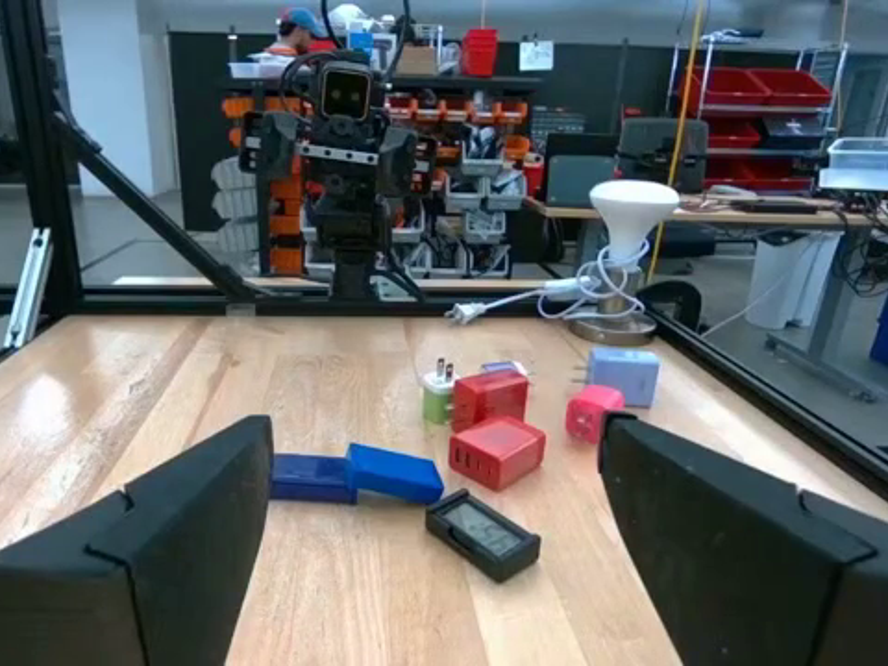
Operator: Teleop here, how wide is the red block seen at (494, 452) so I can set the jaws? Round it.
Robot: The red block seen at (494, 452) measures 6 cm across.
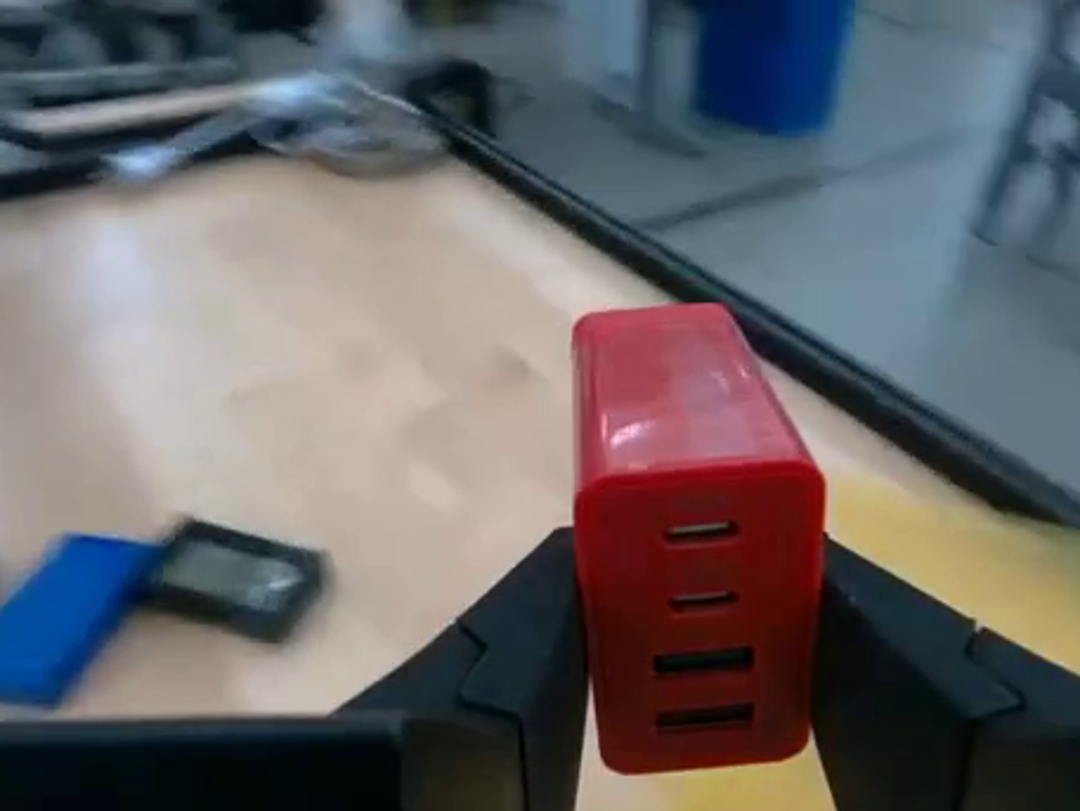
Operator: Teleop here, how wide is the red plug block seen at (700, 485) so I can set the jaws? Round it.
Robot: The red plug block seen at (700, 485) measures 3 cm across.
